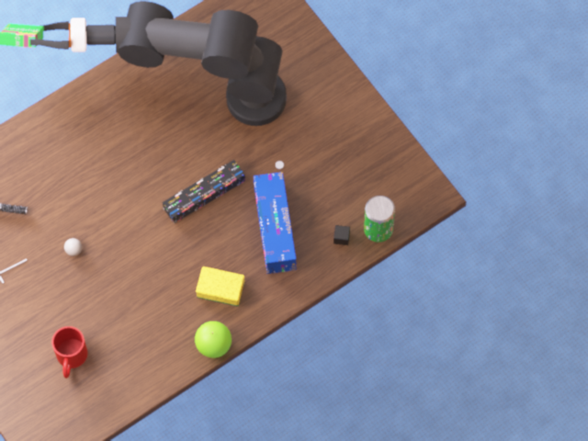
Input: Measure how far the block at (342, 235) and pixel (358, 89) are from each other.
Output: roughly 0.39 m
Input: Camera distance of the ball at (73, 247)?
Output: roughly 4.51 m
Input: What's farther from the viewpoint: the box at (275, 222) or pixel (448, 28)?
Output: pixel (448, 28)
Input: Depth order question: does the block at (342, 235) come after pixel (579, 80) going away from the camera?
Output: no
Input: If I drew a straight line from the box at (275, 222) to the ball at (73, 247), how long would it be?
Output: roughly 0.46 m
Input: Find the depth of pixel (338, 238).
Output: roughly 4.52 m
